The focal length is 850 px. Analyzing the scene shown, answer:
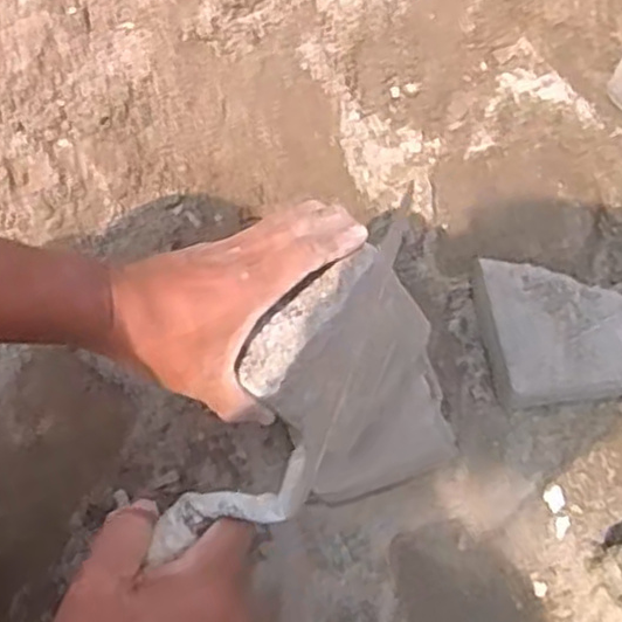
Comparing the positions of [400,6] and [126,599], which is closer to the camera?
[126,599]

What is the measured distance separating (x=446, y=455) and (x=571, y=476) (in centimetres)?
8.9

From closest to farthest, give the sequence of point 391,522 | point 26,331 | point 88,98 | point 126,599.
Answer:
1. point 126,599
2. point 26,331
3. point 391,522
4. point 88,98

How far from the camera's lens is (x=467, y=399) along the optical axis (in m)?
0.645

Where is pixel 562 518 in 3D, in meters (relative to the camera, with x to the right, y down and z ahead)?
(0.177, 0.144, 0.614)

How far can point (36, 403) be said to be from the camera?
64.4cm

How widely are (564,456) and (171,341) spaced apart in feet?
1.068

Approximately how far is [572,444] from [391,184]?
0.801 feet

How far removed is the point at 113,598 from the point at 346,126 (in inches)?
17.85

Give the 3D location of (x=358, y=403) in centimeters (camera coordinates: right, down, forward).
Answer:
(2.9, 5.5, 52.5)

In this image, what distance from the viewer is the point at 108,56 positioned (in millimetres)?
721

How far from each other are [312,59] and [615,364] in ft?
1.183

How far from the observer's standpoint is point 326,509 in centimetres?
61.6

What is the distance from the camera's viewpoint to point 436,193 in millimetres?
684

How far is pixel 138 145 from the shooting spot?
70.3 centimetres

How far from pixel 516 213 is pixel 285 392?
0.311 meters

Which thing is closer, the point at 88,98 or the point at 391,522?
the point at 391,522

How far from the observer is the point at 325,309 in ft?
1.550

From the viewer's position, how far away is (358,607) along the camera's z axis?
600 millimetres

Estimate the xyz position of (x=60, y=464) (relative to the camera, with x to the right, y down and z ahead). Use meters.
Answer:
(-0.188, 0.113, 0.649)

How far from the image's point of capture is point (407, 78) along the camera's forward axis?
28.41 inches

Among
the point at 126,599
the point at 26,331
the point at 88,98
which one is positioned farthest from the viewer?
the point at 88,98
